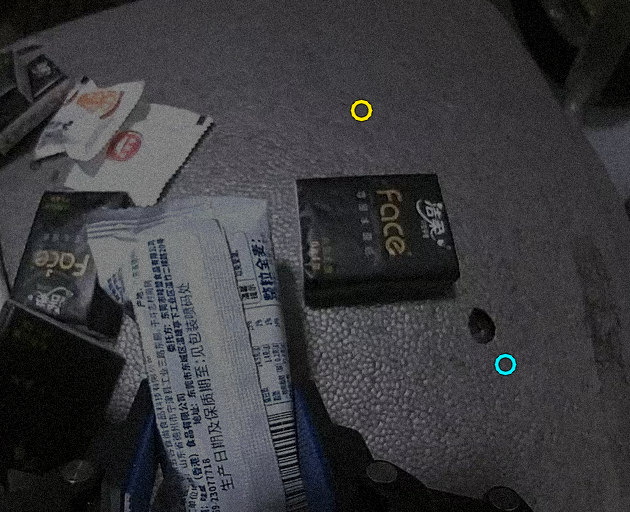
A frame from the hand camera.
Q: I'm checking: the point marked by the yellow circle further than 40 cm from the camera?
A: no
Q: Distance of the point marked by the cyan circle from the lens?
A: 17 cm
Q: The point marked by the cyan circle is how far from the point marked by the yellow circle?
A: 14 cm
